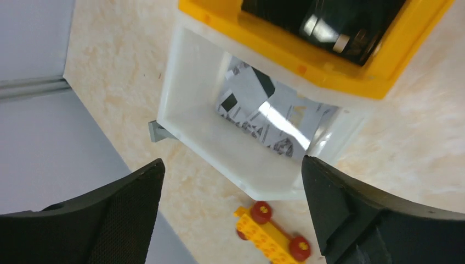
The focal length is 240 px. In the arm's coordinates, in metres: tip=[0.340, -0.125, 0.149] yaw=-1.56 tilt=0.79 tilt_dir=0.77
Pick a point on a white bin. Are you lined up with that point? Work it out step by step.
White bin: at (189, 99)
Going straight down, the gripper lands at: (305, 119)
Gap right in the picture ≈ -0.119 m
Gap up in the picture ≈ 0.013 m
Picture right, in the arm's axes = (cos(yaw), sin(yaw)) = (cos(-1.56), sin(-1.56)) = (0.011, -1.000)
Picture up, in the arm's axes = (-sin(yaw), cos(yaw)) = (1.000, 0.011)
Move = gap right × picture right + gap up × picture up = -0.119 × (0.011, -1.000) + 0.013 × (1.000, 0.011) = (0.012, 0.119) m
Target = tip + move = (0.340, -0.125) + (0.012, 0.119) = (0.352, -0.006) m
Length of the move = √(0.012² + 0.119²) = 0.120 m
Lined up (within 0.02 m)? 0.120 ≥ 0.02, so no
